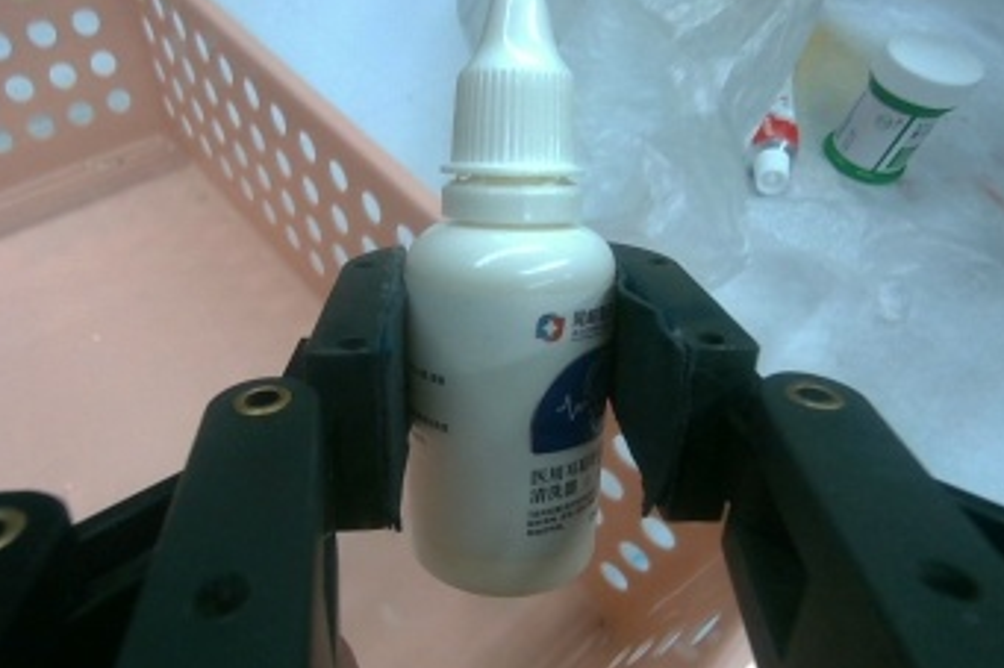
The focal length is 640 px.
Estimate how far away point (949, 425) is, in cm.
22.8
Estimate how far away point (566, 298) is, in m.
0.094
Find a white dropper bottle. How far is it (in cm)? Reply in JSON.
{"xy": [510, 372], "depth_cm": 9.6}
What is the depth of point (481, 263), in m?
0.092
